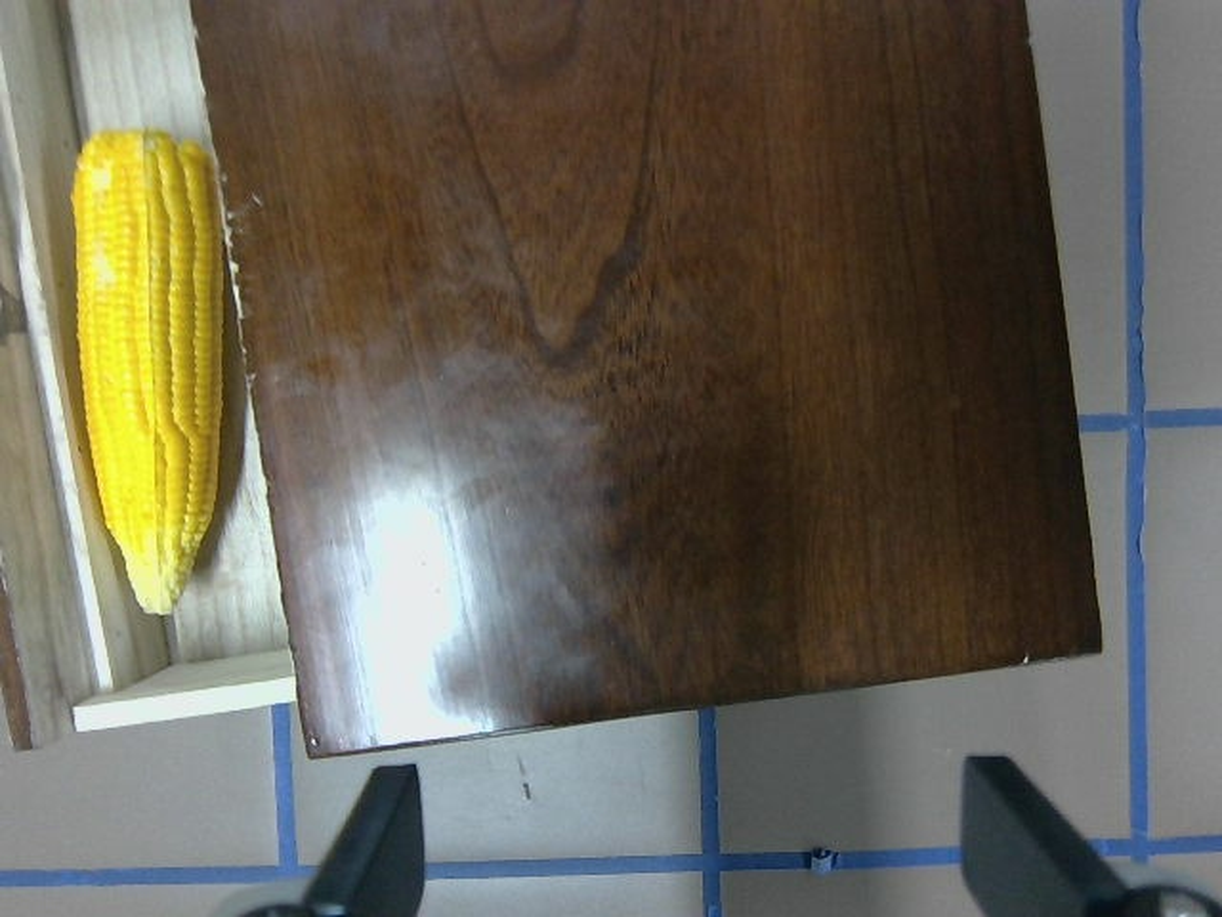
Does dragging the corn rightward take it away from the middle of the image?
=> no
Does dragging the corn rightward take it away from the middle of the image?
=> no
Left or right: which direction should I push the drawer near (90, 663) to close its gap with the photo's centre line?
=> right
